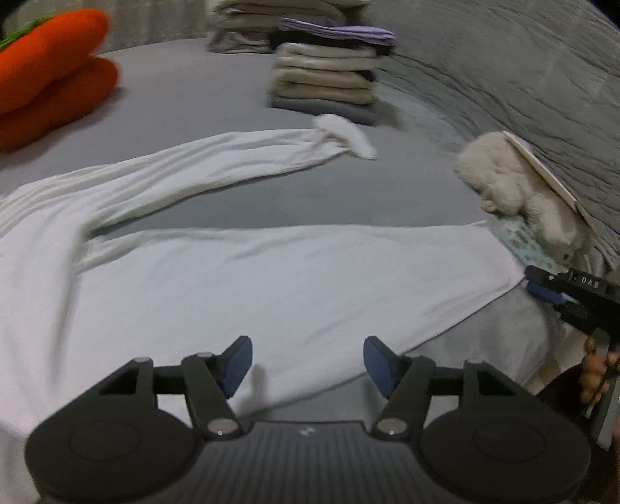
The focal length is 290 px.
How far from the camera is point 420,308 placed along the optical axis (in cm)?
23.8

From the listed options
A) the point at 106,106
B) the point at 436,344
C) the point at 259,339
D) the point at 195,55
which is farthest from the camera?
the point at 195,55

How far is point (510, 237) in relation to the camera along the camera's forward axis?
35.0 cm

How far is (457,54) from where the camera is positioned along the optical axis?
1.869 ft

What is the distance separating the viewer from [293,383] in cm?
17.8

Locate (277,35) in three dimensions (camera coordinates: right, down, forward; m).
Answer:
(-0.052, -0.416, 0.378)

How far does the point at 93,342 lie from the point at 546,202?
1.900 ft

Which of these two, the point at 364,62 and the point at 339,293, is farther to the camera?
the point at 364,62

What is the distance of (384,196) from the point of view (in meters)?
0.34

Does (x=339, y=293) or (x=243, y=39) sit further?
(x=243, y=39)

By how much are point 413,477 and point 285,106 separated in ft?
1.78

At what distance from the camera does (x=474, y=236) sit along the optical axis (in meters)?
0.33

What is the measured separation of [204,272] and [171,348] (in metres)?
0.07

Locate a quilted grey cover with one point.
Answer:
(515, 73)

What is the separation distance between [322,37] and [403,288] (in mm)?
449

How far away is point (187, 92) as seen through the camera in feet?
1.56

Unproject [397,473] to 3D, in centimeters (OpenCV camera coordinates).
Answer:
(1.8, 3.9, 4.5)

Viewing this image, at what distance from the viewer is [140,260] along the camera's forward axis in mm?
210
